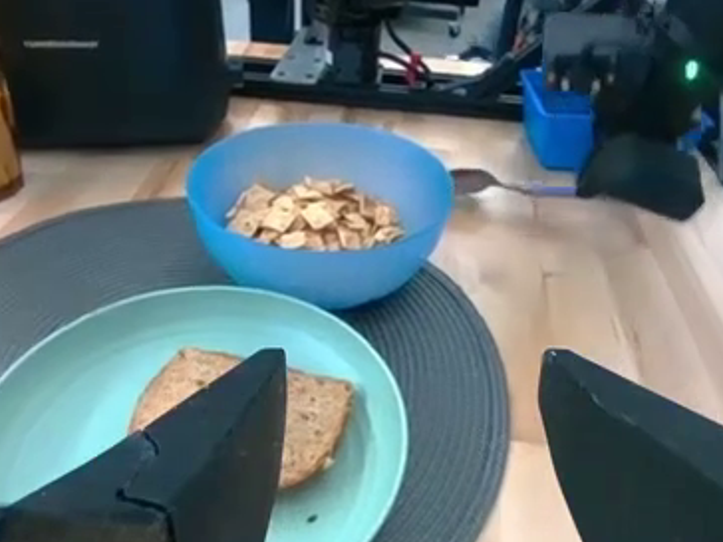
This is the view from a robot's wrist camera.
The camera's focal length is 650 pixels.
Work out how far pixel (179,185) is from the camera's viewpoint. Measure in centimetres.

53.3 centimetres

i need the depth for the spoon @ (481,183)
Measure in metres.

0.554 metres

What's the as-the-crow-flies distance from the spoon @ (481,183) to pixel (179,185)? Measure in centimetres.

25.5 centimetres

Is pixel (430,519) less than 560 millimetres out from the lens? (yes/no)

yes

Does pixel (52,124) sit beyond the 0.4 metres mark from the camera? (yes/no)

yes

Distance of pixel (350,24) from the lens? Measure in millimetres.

645 millimetres

